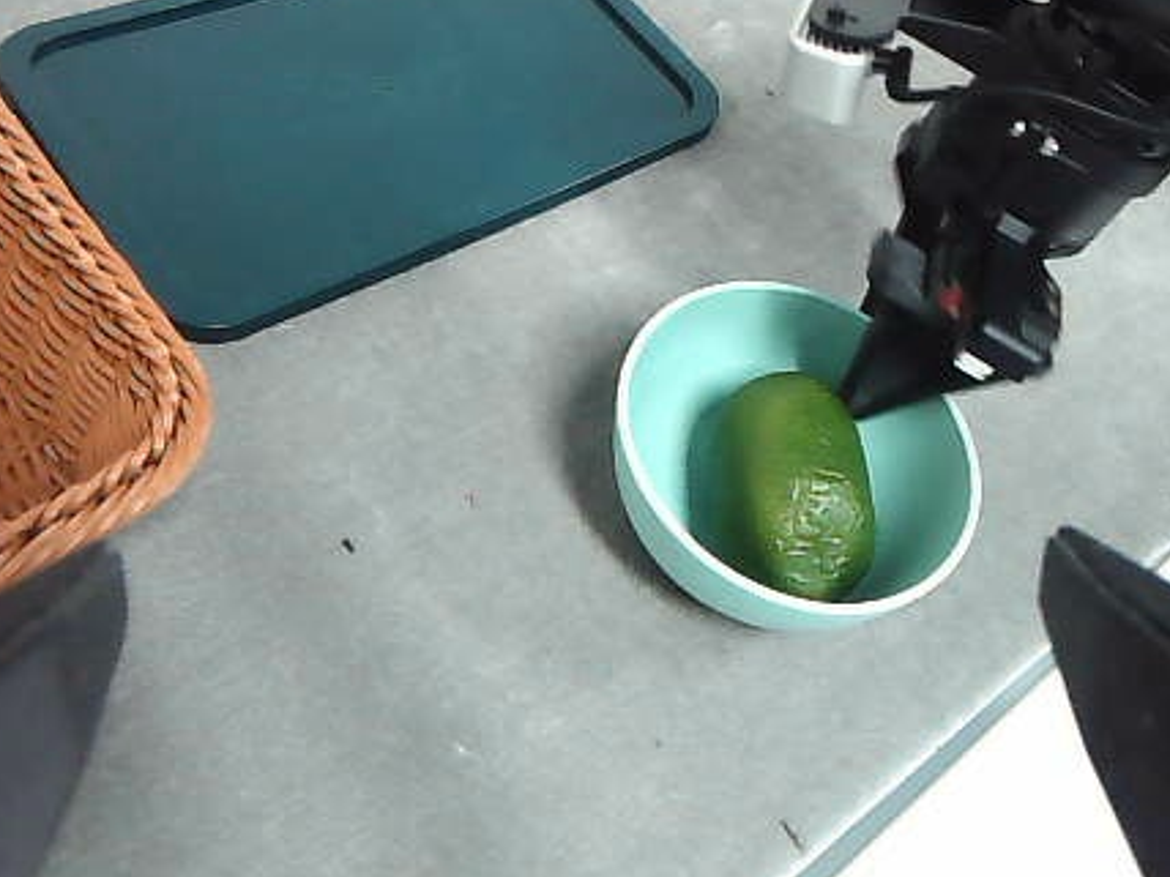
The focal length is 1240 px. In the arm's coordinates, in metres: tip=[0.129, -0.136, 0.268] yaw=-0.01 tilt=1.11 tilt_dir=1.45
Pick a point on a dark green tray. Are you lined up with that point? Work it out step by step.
Dark green tray: at (354, 107)
Where the gripper would land if it went straight down: below the image
Gap right in the image: about -0.048 m
Gap up in the image: about 0.325 m
Image right, in the arm's axes = (cos(yaw), sin(yaw)) = (cos(-0.01), sin(-0.01)) = (1.000, -0.010)
Image up, in the arm's axes = (-sin(yaw), cos(yaw)) = (0.010, 1.000)
Move = gap right * image right + gap up * image up = -0.048 * (1.000, -0.010) + 0.325 * (0.010, 1.000) = (-0.045, 0.325) m
Goal = tip + move = (0.129, -0.136) + (-0.045, 0.325) = (0.084, 0.189) m
Distance to move = sqrt((-0.045)^2 + 0.325^2) = 0.328 m
Lined up (within 0.02 m)? 0.328 >= 0.02, so no
